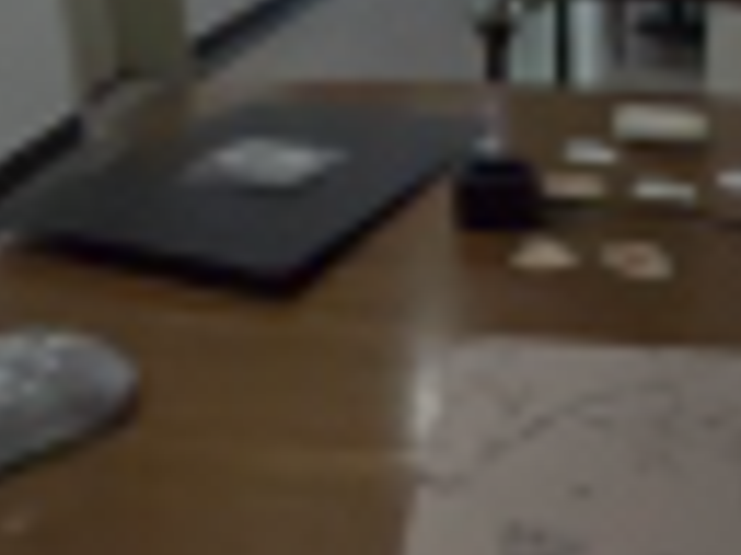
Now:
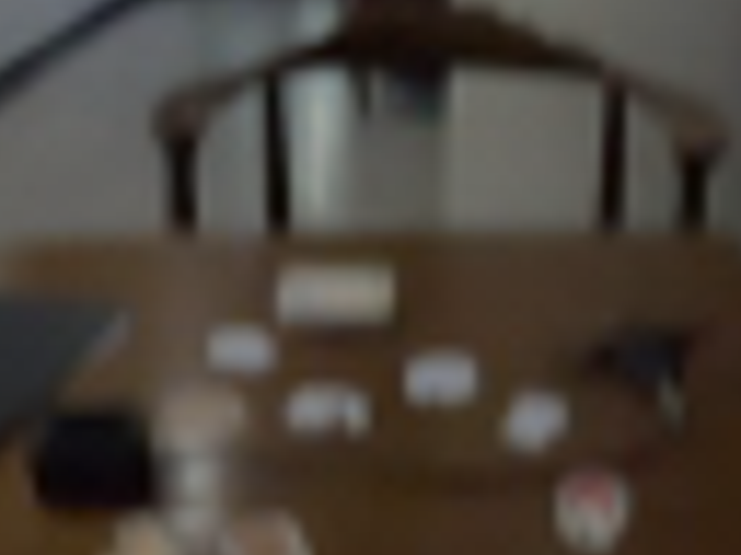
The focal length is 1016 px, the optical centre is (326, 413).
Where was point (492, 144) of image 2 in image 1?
out of view
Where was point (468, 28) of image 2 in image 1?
out of view
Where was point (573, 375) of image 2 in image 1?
out of view
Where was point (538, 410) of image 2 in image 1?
out of view
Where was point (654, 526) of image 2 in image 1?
out of view
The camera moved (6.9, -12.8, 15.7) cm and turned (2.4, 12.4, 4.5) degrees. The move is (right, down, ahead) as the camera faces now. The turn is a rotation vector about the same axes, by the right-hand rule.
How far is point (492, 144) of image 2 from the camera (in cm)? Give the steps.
Match in image 1: out of view, so can't triangulate
Depth by eye ≈ 186.8 cm
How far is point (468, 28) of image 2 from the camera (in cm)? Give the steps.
Match in image 1: out of view, so can't triangulate
Depth by eye ≈ 130.3 cm
